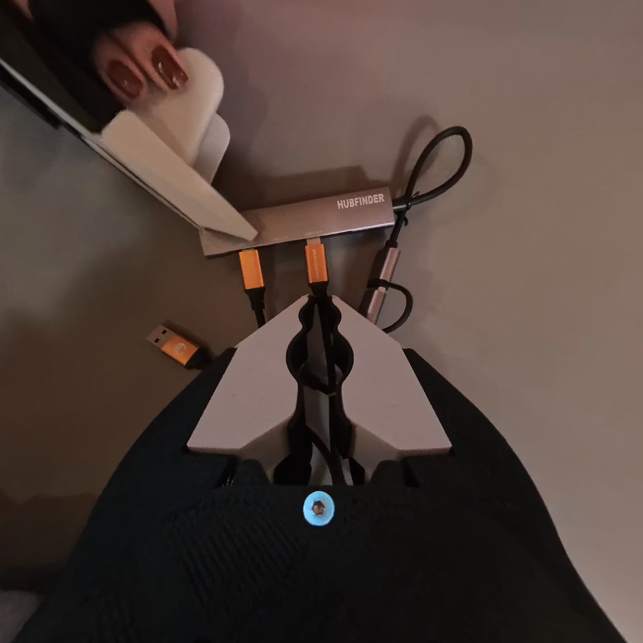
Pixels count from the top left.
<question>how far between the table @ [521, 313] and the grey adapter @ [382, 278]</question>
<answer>I'd say 8.3 centimeters.</answer>
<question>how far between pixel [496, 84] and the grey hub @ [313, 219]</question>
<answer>I'd say 14.1 centimeters.</answer>
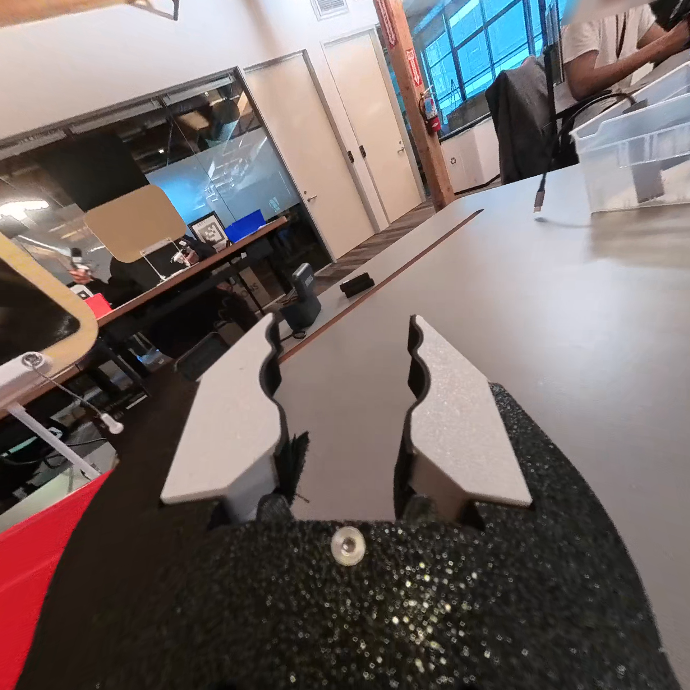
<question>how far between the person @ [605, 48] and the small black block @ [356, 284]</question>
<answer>I'd say 197.2 centimeters.</answer>
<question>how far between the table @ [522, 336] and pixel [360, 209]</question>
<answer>I'd say 468.1 centimeters.</answer>
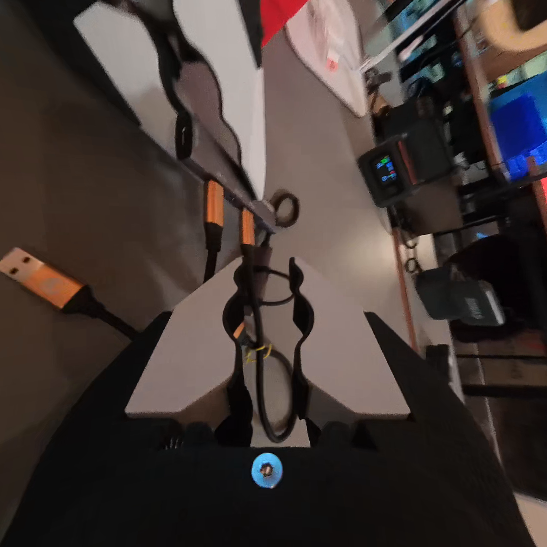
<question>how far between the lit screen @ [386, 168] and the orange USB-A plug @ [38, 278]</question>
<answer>I'd say 36.3 centimeters.</answer>
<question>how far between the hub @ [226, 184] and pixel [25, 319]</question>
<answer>I'd say 10.9 centimeters.</answer>
